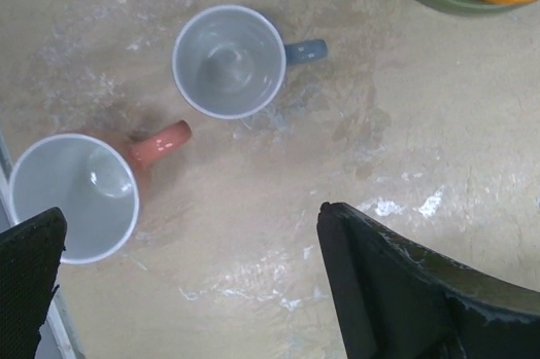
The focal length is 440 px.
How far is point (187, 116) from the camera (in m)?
0.361
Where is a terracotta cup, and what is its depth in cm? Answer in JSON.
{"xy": [74, 198], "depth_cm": 33.6}
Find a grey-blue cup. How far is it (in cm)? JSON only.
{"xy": [231, 61], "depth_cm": 34.4}
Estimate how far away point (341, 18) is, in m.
0.345
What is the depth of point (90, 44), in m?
0.356
